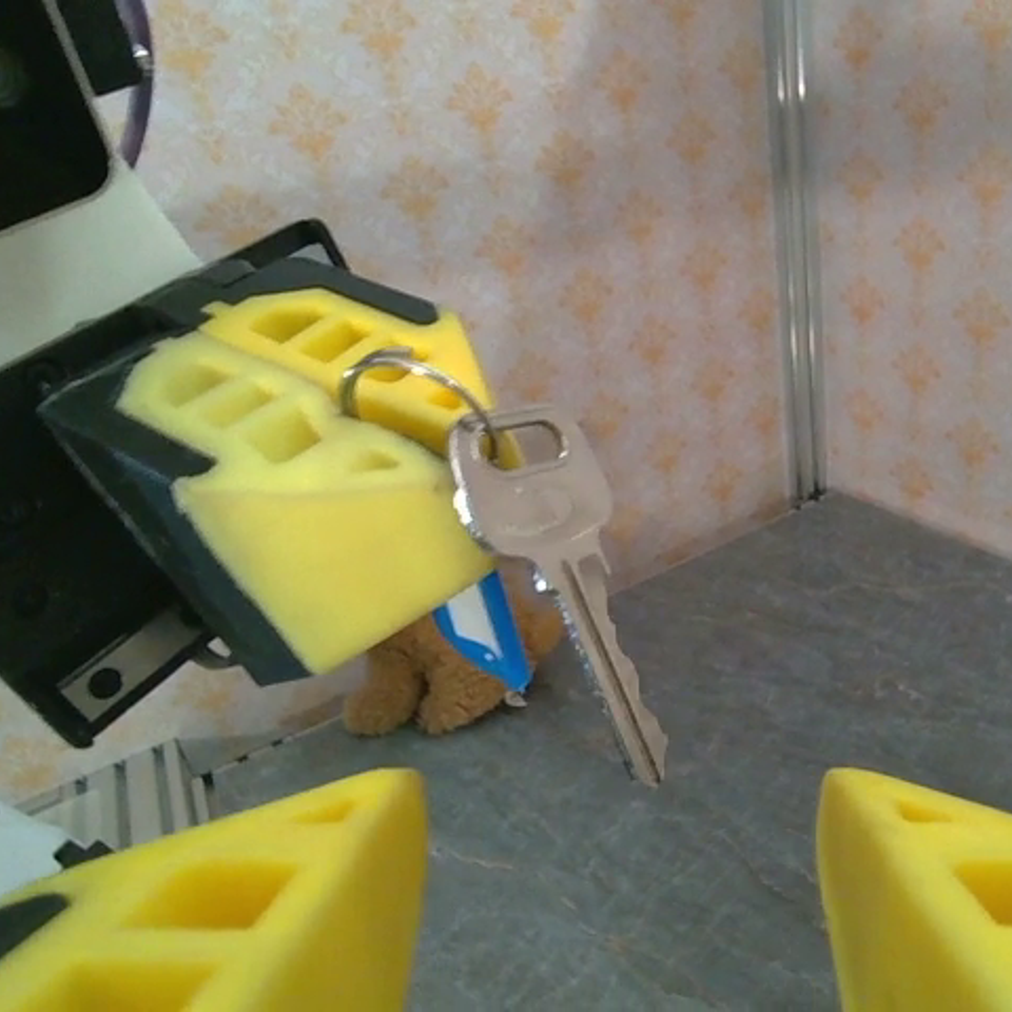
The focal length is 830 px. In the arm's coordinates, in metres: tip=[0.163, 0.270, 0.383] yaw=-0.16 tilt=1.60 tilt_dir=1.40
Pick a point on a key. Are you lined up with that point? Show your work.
Key: at (563, 570)
Where the gripper would land if lowered vertically: below the picture
Error right in the picture ≈ -0.006 m
Error up in the picture ≈ 0.022 m
Picture right, in the arm's axes = (cos(yaw), sin(yaw)) = (cos(-0.16), sin(-0.16)) = (0.987, -0.159)
Picture up, in the arm's axes = (-sin(yaw), cos(yaw)) = (0.159, 0.987)
Move = error right × picture right + error up × picture up = -0.006 × (0.987, -0.159) + 0.022 × (0.159, 0.987) = (-0.002, 0.023) m
Target = tip + move = (0.163, 0.270) + (-0.002, 0.023) = (0.161, 0.293) m
Distance to move = √((-0.002)² + 0.023²) = 0.023 m
Lined up (within 0.02 m)? 0.023 ≥ 0.02, so no
